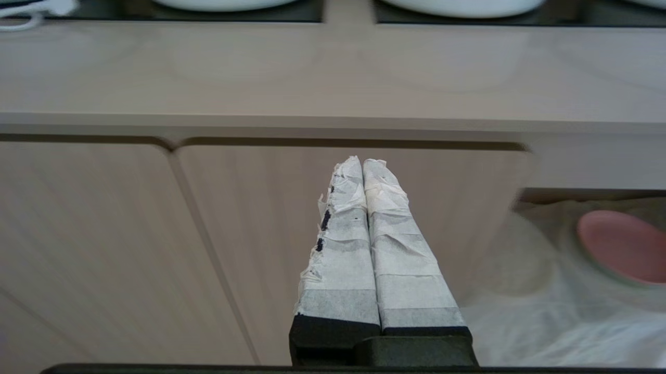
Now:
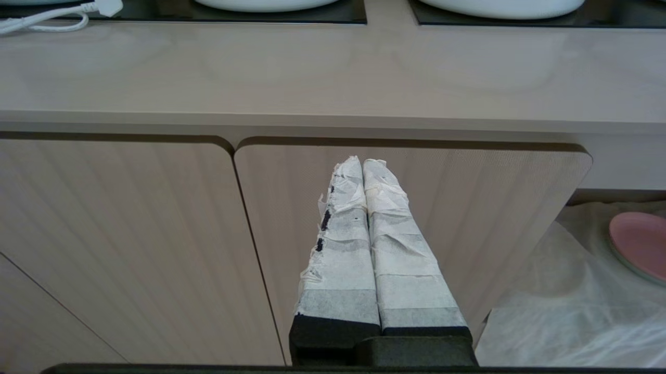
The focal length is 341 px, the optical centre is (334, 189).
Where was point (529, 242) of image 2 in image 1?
[483, 242]
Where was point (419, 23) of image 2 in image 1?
[378, 21]
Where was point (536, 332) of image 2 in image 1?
[504, 331]
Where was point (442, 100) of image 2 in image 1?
[383, 100]
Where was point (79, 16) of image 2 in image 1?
[29, 16]
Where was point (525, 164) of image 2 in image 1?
[468, 164]
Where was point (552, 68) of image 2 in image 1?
[502, 68]
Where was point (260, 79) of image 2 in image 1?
[205, 78]
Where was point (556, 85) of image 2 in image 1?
[502, 84]
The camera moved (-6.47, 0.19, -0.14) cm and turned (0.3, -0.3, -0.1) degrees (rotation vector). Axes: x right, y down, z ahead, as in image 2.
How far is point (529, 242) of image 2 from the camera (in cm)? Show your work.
Same point in image 1: (483, 242)
Lens distortion: small
Without the rotation = (483, 242) rotated by (-0.3, 0.3, 0.1) degrees = (485, 244)
Disparity in x = 485 - 529 = -44 px
Pixels from centre = 485 - 334 = 151 px
Depth = (focal length * move right - pixels from centre * move ahead) / disparity = (341 * (-6.47) - 151 * (-0.14)) / (-44) = (-2206.27 - (-21.14)) / (-44) = -2185.13 / (-44) = 49.7 cm
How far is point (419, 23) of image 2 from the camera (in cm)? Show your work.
Same point in image 1: (378, 21)
Lens distortion: small
Without the rotation = (378, 21) rotated by (-0.3, 0.3, 0.1) degrees = (380, 23)
Disparity in x = 380 - 419 = -39 px
Pixels from centre = 380 - 334 = 46 px
Depth = (focal length * move right - pixels from centre * move ahead) / disparity = (341 * (-6.47) - 46 * (-0.14)) / (-39) = (-2206.27 - (-6.44)) / (-39) = -2199.83 / (-39) = 56.4 cm
